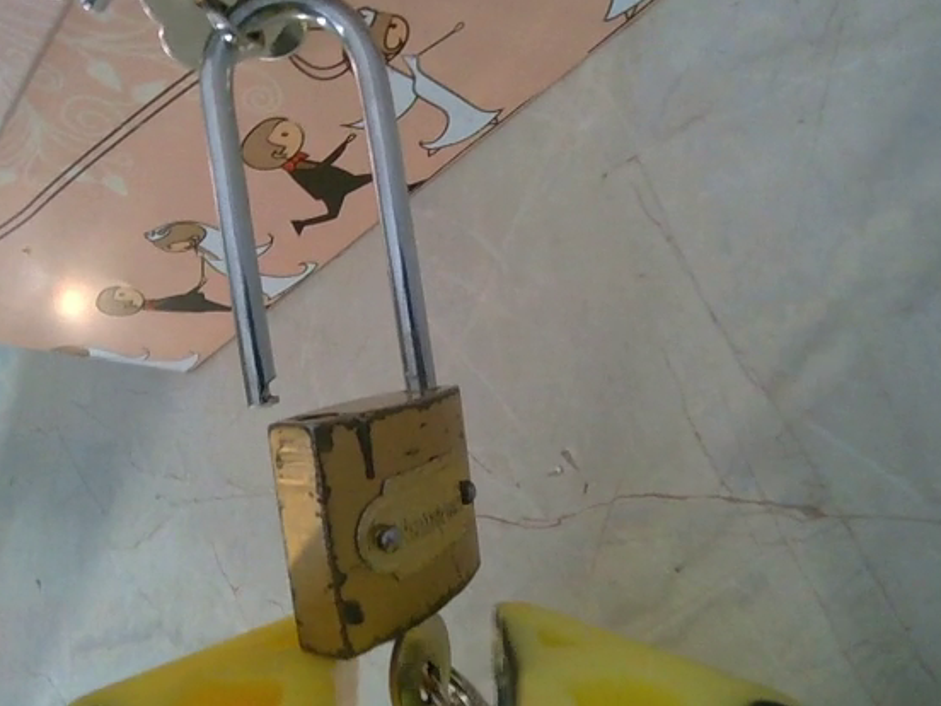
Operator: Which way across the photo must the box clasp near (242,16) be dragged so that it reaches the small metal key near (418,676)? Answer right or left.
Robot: right
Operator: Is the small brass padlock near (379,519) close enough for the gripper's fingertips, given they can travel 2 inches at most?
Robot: Yes
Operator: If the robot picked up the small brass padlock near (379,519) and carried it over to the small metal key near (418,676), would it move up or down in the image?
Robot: down
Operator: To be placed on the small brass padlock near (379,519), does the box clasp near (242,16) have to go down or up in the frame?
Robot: down
